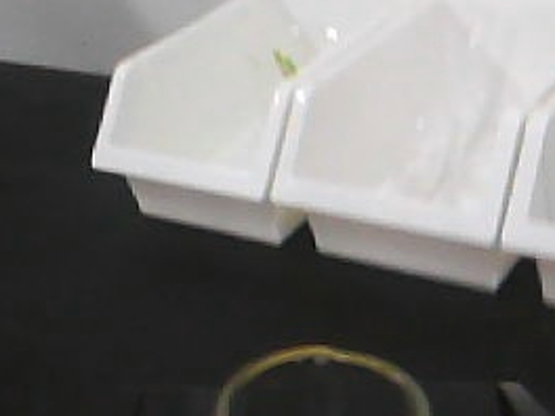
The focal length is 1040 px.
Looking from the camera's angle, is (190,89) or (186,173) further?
(190,89)

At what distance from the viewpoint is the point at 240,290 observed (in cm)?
68.3

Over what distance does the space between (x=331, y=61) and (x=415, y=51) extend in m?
0.086

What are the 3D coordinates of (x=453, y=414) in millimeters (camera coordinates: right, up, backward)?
(18, -22, -108)

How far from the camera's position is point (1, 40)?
114.0 centimetres

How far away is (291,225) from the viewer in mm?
726

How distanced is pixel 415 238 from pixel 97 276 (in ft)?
0.762

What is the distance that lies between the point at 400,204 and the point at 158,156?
0.639 ft

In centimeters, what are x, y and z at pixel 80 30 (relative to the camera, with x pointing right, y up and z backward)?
(-19.9, 18.1, -106.0)

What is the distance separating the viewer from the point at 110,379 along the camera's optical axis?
0.627 metres

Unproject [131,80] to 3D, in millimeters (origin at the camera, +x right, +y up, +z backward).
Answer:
(-107, 94, -766)

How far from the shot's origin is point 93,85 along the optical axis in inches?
41.31

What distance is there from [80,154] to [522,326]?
1.507 feet

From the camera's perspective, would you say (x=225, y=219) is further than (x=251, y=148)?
No

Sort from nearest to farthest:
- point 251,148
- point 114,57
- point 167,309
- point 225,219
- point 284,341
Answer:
point 284,341 < point 167,309 < point 225,219 < point 251,148 < point 114,57

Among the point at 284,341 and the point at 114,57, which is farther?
the point at 114,57

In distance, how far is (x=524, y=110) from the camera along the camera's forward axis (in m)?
0.592

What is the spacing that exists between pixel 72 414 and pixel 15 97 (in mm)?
528

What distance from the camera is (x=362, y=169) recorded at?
0.722m

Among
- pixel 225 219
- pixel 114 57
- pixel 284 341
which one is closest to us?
pixel 284 341

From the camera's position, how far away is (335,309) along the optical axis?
0.646 m

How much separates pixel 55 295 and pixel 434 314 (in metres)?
0.264

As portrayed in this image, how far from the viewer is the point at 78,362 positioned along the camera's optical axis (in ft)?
2.125
